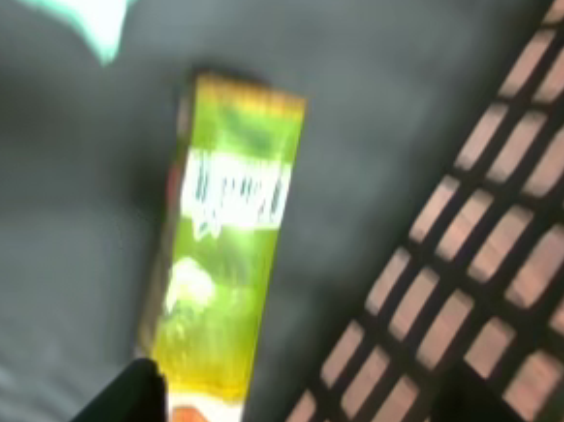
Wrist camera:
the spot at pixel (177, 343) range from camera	22.3cm
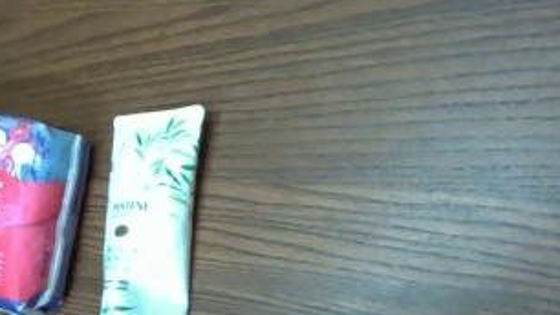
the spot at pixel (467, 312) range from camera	33.1cm
